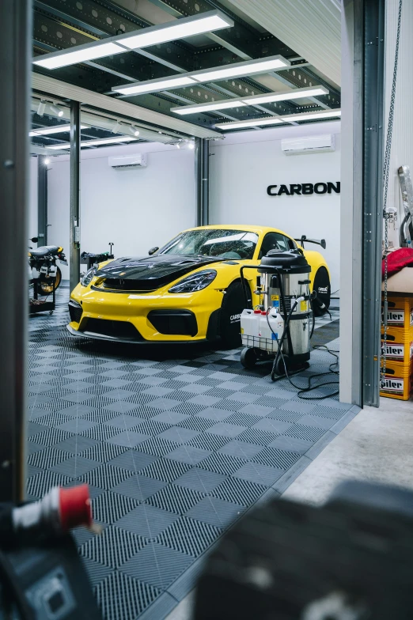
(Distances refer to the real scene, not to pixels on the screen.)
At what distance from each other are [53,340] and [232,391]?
258 centimetres

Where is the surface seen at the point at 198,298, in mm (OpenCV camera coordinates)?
(-67, -102, 4477)

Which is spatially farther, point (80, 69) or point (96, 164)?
point (96, 164)

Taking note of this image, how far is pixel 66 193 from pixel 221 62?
7852mm

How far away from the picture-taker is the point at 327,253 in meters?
10.0

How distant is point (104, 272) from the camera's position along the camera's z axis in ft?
16.3

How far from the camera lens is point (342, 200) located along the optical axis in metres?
3.40

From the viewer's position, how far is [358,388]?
3.41 metres

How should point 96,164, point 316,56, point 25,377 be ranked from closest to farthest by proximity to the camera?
point 25,377 → point 316,56 → point 96,164

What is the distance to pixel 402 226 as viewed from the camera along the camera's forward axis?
4.84 metres

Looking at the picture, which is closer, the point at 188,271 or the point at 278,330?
the point at 278,330

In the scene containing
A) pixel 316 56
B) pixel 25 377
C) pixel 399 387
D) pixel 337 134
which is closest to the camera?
pixel 25 377

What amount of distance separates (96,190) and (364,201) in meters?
10.8

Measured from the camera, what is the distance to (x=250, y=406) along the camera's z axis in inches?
132

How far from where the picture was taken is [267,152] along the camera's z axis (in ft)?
34.9

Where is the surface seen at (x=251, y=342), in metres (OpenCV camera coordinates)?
(0.38, 0.27, 4.19)

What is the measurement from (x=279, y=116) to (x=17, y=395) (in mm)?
9435

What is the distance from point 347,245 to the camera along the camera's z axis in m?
3.40

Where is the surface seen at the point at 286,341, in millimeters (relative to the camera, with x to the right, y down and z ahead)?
(658, 256, 4141)

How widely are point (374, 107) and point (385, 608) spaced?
340 cm

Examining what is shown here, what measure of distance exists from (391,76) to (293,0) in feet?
4.12

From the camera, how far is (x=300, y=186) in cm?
1027

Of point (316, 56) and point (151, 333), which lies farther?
point (316, 56)
